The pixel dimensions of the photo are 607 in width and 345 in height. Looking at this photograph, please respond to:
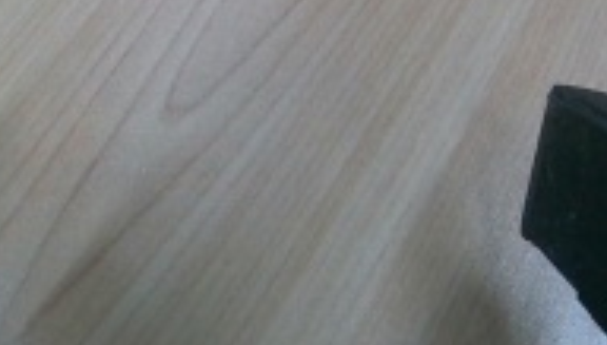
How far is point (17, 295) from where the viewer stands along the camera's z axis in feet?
0.365

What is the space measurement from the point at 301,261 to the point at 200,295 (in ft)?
0.057

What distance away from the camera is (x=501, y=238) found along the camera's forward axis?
0.120 m

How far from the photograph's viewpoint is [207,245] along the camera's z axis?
0.117m

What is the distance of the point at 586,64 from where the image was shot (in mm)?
133

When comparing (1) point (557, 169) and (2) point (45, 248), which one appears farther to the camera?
(2) point (45, 248)

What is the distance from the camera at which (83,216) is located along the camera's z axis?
11.7 cm

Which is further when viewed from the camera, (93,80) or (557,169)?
(93,80)

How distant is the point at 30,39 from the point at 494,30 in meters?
0.091

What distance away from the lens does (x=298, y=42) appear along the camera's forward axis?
0.133m

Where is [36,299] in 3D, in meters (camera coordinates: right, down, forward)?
(-0.044, 0.021, 0.111)

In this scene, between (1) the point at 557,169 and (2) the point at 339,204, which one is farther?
(2) the point at 339,204

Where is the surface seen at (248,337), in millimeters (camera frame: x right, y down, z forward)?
(-9, 26, 111)

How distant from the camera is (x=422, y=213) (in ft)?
0.396

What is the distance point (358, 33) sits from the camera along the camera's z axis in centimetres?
13.4

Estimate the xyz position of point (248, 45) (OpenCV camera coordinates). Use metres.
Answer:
(-0.011, -0.025, 0.132)

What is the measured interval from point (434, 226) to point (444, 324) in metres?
0.016

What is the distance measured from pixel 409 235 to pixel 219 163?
3.4 centimetres

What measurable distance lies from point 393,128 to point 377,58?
15 millimetres

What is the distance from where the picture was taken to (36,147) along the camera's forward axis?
0.400ft

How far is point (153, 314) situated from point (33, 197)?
0.031m
